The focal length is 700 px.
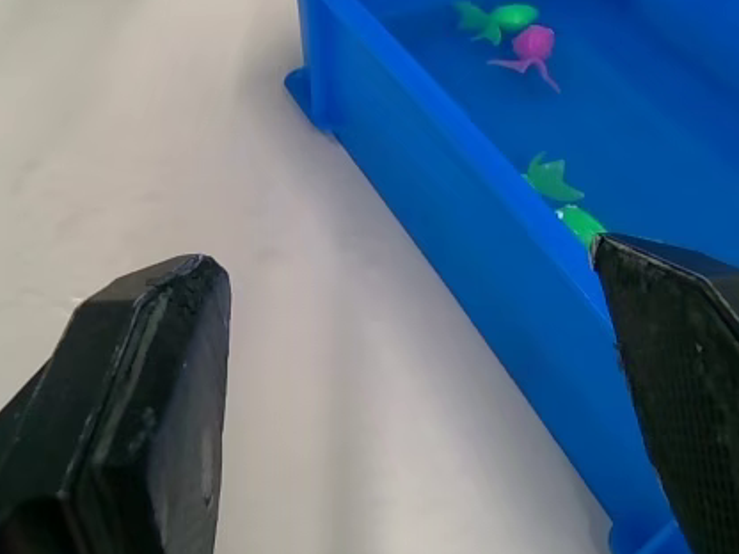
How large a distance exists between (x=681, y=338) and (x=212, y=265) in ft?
0.185

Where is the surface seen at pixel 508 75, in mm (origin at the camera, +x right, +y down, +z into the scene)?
(68, -99, 338)

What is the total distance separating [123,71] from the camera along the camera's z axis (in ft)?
1.191

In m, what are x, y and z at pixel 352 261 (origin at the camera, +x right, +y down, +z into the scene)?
(-0.007, -0.007, 0.289)

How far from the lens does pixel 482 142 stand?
0.213 meters

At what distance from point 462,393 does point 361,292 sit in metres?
0.057

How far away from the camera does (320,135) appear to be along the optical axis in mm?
330

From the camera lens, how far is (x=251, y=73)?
36.0cm

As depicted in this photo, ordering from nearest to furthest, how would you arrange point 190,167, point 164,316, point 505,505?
point 164,316 < point 505,505 < point 190,167

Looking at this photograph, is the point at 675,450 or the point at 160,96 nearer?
the point at 675,450

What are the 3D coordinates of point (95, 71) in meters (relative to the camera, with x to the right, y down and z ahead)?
(-0.147, -0.110, 0.363)

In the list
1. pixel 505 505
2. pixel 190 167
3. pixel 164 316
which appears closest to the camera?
pixel 164 316

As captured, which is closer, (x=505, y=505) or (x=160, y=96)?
(x=505, y=505)

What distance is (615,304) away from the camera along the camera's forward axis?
0.096 meters

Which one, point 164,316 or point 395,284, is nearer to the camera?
point 164,316

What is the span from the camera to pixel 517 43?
0.343 meters

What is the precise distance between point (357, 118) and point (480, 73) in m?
0.082

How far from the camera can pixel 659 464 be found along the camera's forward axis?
3.30 inches

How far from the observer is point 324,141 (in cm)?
32.8

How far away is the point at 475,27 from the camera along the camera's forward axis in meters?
0.356

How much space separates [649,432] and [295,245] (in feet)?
0.720

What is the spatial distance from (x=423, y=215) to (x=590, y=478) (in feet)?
0.364

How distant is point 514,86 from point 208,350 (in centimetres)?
28.7
